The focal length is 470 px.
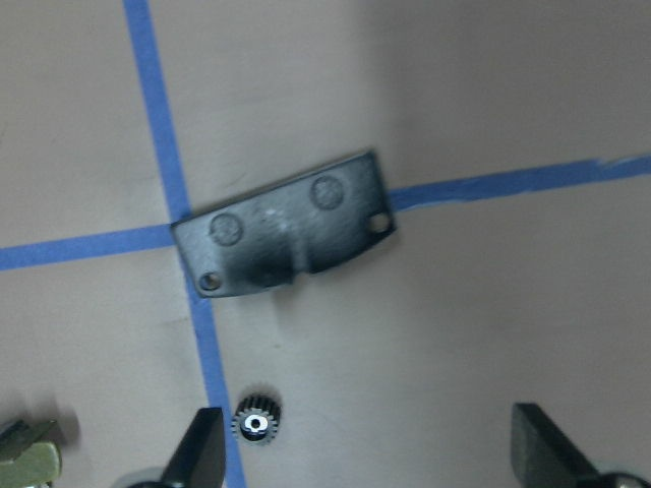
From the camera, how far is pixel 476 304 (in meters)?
0.210

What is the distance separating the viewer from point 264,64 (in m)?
0.190

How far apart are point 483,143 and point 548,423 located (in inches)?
4.43

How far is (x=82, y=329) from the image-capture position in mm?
217

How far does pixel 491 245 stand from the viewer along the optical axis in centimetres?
20.4

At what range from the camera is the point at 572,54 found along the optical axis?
0.612 feet

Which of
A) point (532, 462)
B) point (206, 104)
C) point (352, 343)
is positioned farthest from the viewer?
point (352, 343)

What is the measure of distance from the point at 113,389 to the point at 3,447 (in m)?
0.051

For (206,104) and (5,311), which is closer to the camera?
(206,104)

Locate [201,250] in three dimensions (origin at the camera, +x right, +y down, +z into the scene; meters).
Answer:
(-0.053, 0.002, 0.198)

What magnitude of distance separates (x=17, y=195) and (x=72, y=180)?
2.6cm

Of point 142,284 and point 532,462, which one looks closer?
point 532,462

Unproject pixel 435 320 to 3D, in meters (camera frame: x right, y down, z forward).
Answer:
(0.048, 0.034, 0.212)

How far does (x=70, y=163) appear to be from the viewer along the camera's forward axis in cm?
20.1

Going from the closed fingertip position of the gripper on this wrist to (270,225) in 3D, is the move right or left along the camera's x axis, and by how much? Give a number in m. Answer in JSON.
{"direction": "left", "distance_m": 0.037}

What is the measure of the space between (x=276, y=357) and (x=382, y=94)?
0.411 ft

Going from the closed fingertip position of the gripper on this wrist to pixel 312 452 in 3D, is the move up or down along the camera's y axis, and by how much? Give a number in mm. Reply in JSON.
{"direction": "down", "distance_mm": 43}

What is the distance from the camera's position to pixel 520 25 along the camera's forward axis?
0.607 feet

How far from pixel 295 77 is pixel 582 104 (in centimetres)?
11.7

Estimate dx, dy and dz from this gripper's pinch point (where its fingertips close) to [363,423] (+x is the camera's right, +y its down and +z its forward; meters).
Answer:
(0.004, 0.027, 0.064)

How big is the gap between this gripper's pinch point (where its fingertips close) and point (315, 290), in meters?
0.065

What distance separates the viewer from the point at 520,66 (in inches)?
7.41

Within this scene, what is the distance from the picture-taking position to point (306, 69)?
0.190 m

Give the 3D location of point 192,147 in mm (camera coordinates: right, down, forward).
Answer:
(-57, -41, 198)

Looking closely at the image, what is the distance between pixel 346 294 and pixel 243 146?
7.8 centimetres

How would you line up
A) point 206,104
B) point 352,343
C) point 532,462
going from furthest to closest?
1. point 352,343
2. point 206,104
3. point 532,462
